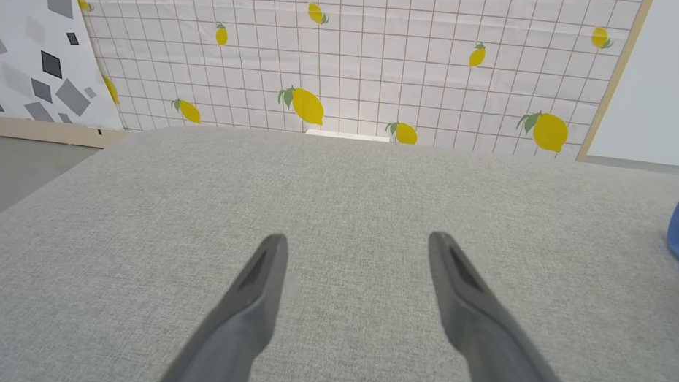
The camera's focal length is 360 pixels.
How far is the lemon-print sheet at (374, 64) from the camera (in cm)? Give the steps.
Physical span: about 124.5 cm
Edges: (98, 64), (615, 64)
Span in pixels = 615 - 98 = 517 px
Depth = focal length * physical span / span in pixels = 360 * 124.5 / 517 = 86.7 cm
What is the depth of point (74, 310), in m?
0.21
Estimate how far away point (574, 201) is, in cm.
30.3
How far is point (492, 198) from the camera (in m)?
0.30
